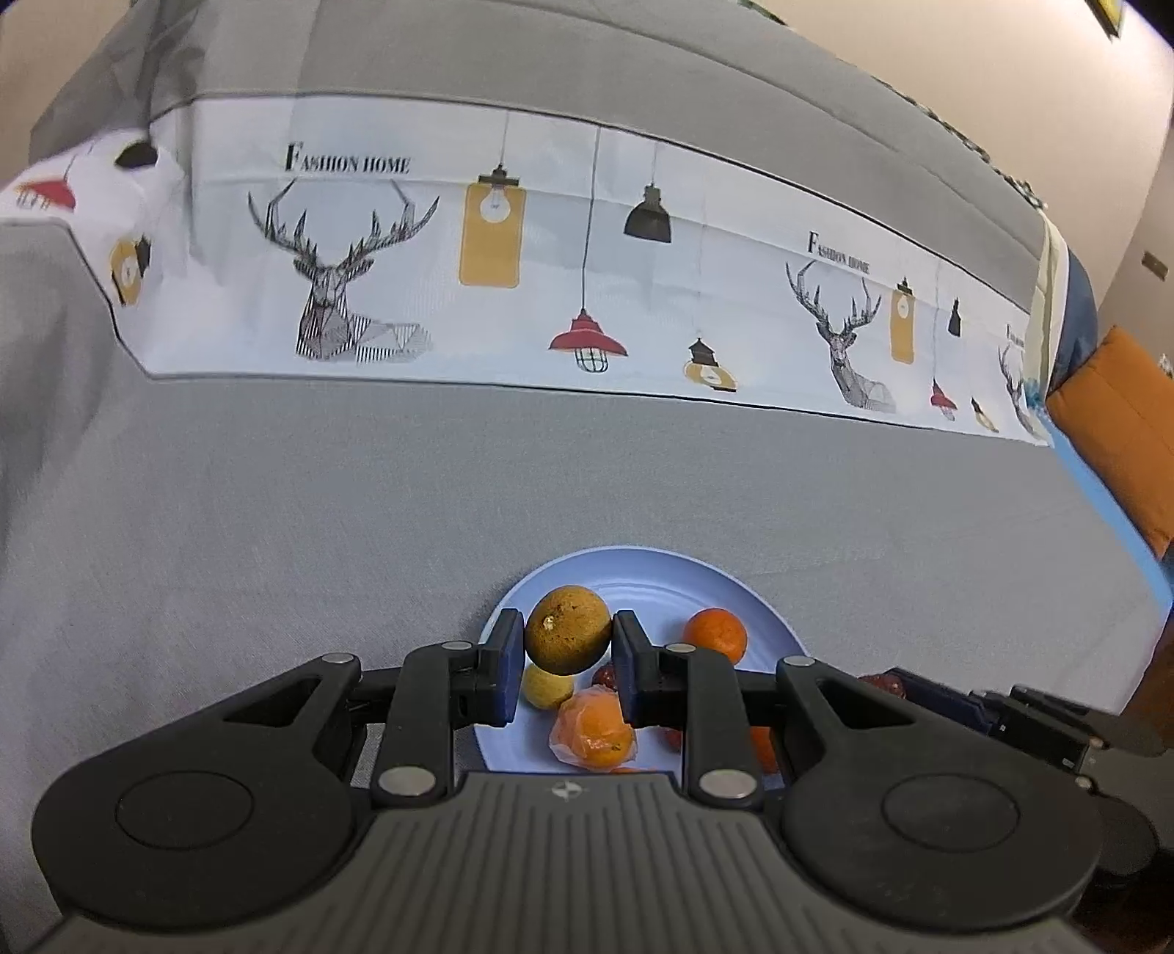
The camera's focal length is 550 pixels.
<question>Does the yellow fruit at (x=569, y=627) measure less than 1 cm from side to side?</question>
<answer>No.</answer>
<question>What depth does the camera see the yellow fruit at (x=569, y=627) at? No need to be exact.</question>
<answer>It's roughly 14 cm from the lens.</answer>
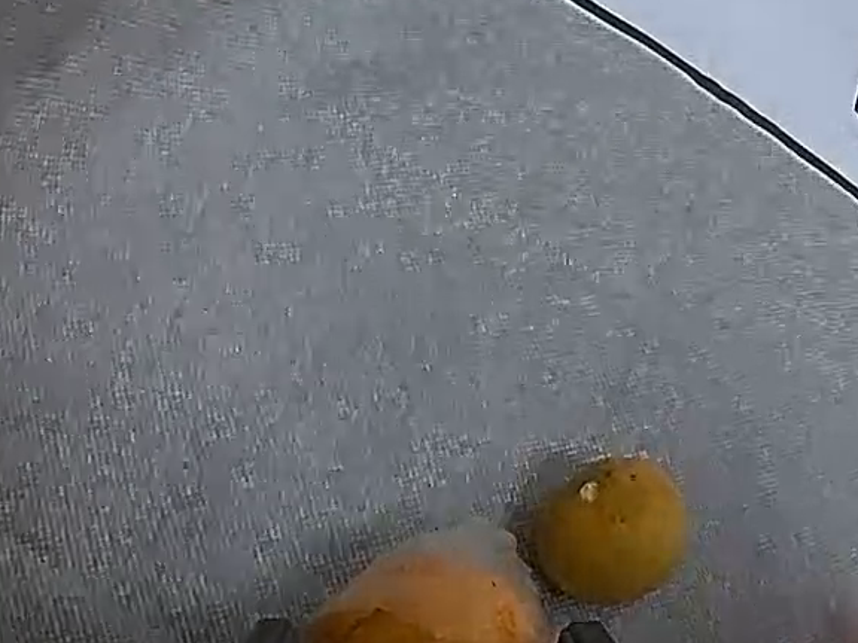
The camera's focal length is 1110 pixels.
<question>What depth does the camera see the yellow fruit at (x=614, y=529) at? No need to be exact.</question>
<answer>It's roughly 19 cm from the lens.</answer>
